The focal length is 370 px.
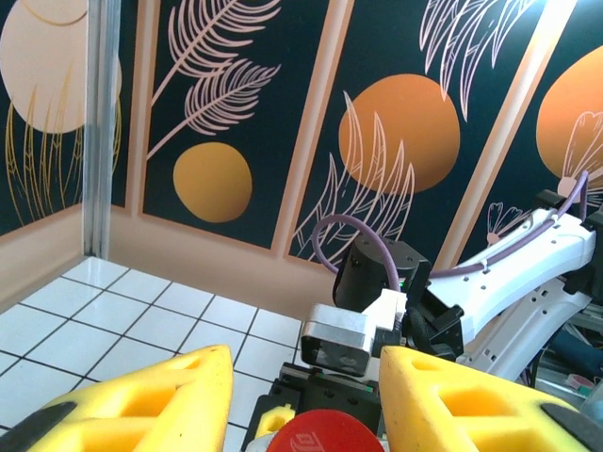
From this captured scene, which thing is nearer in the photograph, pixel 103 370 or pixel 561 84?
pixel 103 370

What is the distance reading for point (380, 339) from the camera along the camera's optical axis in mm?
220

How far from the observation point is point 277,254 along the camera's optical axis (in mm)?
840

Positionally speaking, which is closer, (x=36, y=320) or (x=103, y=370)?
(x=103, y=370)

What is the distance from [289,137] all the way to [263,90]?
0.10 m

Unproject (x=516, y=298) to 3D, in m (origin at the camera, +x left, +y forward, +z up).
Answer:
(-0.212, 0.361, -0.068)

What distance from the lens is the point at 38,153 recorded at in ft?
2.16

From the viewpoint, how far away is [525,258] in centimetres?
36.6

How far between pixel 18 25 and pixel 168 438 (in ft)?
2.37

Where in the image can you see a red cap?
(325, 438)

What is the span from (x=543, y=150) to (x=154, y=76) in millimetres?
760

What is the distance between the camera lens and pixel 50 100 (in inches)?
25.61

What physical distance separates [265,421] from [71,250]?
2.545 feet

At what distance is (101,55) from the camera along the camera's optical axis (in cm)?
71.4

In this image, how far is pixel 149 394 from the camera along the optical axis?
7.1 centimetres

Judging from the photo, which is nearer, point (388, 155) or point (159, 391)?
point (159, 391)

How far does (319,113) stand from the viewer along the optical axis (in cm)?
71.9

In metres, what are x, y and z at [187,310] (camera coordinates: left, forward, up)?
(0.225, 0.749, -0.166)
